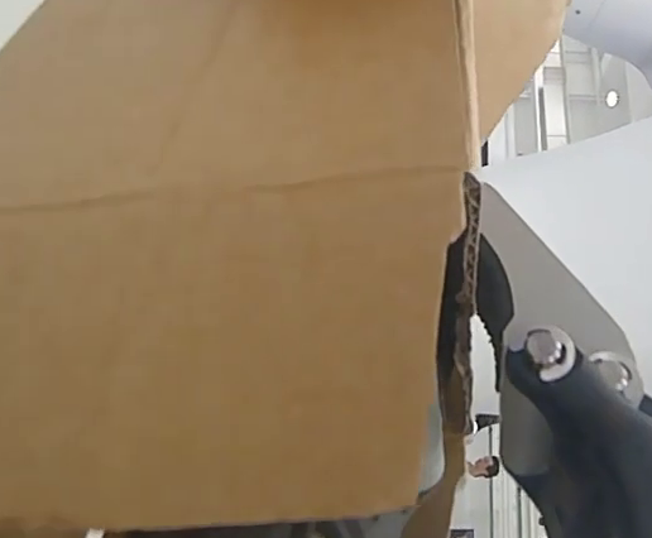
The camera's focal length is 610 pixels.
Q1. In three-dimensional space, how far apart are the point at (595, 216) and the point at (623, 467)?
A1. 371 mm

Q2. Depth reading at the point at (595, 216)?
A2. 404 mm

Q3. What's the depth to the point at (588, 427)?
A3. 78 mm

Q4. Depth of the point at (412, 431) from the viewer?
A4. 65 mm

